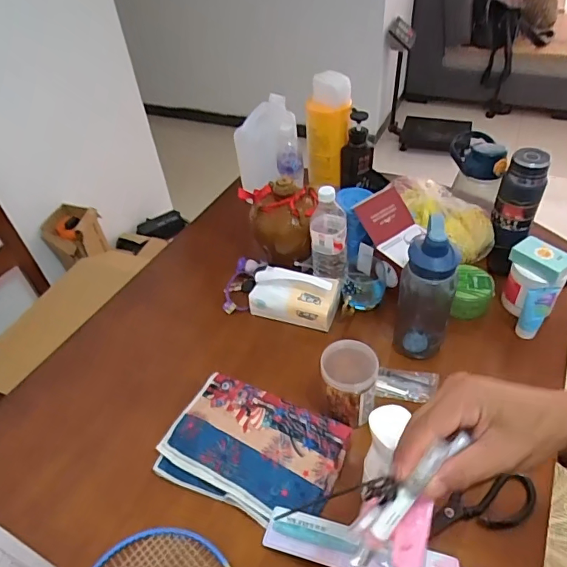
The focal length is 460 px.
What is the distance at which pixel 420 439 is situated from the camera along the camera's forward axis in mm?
346

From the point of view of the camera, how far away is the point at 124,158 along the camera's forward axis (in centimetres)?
209.6

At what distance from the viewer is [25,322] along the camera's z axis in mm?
1252

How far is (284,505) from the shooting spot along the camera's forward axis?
651mm

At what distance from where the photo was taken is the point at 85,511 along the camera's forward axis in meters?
0.666

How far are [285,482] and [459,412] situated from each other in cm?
39.4

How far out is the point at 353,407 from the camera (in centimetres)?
71.3

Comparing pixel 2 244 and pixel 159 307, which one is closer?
pixel 159 307

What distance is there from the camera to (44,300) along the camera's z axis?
1.270 m

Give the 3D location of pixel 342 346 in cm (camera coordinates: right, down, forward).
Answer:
(9.2, 9.8, 72.1)

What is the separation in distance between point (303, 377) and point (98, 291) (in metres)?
0.692

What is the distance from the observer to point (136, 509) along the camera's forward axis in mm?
659

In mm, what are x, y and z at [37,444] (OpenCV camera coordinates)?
(-419, 274, 791)

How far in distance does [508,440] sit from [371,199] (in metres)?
0.657

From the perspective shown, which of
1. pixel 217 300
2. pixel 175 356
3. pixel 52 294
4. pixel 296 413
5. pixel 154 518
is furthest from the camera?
pixel 52 294

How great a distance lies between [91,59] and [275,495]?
5.539 feet

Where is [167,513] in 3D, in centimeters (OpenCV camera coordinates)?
(-16.4, 32.4, 65.6)

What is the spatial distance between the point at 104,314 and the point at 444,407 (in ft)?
2.353

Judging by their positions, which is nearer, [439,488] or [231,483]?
[439,488]

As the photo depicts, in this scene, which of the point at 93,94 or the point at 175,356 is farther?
the point at 93,94

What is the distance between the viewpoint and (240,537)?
2.083ft

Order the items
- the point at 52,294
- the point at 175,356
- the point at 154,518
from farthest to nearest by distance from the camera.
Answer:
the point at 52,294 → the point at 175,356 → the point at 154,518

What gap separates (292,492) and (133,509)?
22.7cm
